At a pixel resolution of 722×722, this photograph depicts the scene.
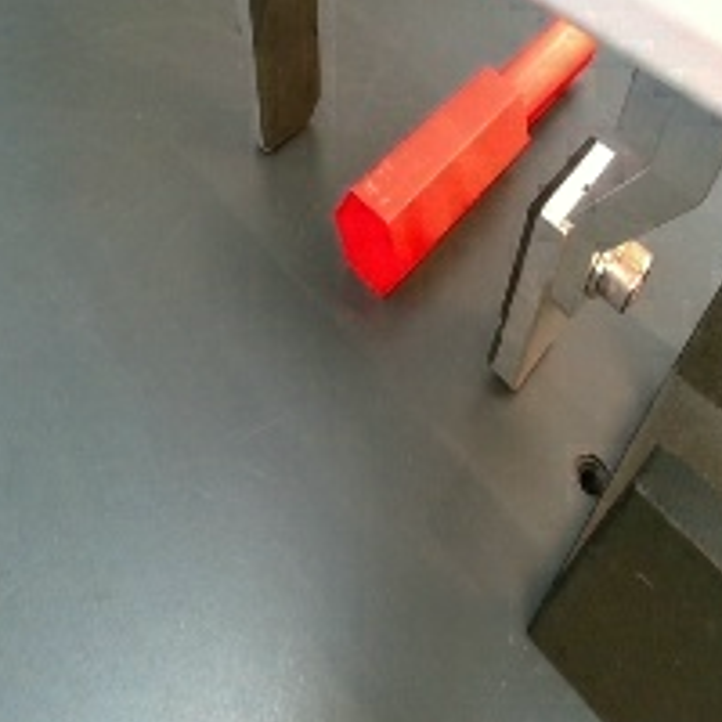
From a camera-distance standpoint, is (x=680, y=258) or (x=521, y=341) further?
(x=680, y=258)

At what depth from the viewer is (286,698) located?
10.2 cm

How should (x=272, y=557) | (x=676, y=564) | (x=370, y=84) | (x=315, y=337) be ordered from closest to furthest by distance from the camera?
(x=676, y=564) < (x=272, y=557) < (x=315, y=337) < (x=370, y=84)

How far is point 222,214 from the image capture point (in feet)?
0.500

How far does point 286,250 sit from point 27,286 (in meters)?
0.065

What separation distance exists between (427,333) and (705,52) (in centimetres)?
8.3

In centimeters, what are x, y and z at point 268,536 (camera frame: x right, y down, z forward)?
(-1.9, 2.6, 11.5)

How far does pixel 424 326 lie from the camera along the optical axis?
0.457 feet

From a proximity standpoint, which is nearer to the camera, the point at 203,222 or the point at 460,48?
the point at 203,222

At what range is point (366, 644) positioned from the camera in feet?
0.350

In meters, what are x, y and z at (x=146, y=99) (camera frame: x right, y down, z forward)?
(-0.067, -0.061, 0.173)

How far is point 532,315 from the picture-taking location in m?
0.120

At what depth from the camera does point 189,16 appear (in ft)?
0.635

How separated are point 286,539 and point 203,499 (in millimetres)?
19

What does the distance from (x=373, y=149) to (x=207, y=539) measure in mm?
97

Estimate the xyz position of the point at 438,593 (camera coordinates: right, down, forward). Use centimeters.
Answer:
(1.5, 3.4, 11.1)

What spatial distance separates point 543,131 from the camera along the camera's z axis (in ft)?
0.571

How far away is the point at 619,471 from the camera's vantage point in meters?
0.117

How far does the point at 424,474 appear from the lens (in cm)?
12.2

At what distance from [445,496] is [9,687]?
0.086 m

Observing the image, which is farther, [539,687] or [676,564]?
[539,687]

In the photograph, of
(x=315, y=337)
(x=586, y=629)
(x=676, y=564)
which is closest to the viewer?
(x=676, y=564)

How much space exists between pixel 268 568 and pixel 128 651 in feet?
0.090
